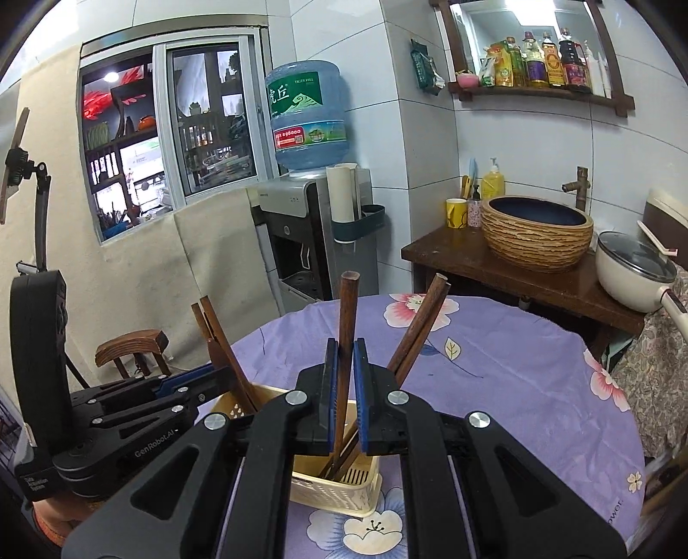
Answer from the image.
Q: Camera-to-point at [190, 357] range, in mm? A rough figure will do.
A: about 936 millimeters
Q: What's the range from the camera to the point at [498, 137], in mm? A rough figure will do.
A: about 809 millimeters
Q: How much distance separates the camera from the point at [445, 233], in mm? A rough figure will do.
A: about 918 millimeters
